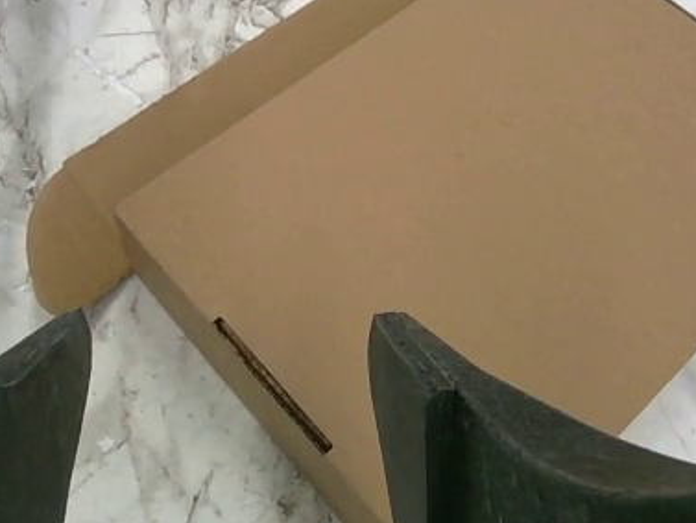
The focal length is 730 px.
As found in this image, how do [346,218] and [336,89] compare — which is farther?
[336,89]

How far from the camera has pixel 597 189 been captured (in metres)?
0.297

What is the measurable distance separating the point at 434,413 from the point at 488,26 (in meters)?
0.262

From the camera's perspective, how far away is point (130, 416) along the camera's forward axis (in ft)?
0.984

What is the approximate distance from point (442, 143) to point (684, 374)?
151mm

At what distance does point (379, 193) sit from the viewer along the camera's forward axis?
285 mm

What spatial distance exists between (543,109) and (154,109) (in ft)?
0.561

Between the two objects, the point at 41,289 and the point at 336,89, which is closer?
the point at 41,289

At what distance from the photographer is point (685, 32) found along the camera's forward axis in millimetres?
338

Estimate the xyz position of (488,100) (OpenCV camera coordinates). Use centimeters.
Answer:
(5.8, -6.7, 31.0)

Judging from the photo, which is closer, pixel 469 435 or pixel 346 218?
pixel 469 435

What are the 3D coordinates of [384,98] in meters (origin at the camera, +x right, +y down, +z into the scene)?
(0.015, -0.068, 0.304)

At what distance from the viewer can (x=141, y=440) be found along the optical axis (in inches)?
11.68

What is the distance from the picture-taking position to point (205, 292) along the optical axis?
0.851ft

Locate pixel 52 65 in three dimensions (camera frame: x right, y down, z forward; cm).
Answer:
(-15.8, -10.5, 37.0)

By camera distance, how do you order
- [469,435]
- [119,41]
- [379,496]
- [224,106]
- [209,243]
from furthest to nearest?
[119,41] > [224,106] > [209,243] > [379,496] > [469,435]

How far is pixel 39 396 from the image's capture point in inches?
4.29

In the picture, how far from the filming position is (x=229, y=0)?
15.81 inches

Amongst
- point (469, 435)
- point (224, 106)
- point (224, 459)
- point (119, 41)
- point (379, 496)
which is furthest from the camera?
point (119, 41)

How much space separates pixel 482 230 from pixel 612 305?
0.175 ft

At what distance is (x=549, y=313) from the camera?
0.273m

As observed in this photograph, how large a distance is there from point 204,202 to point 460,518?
203 millimetres

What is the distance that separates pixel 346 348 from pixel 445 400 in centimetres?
15.9
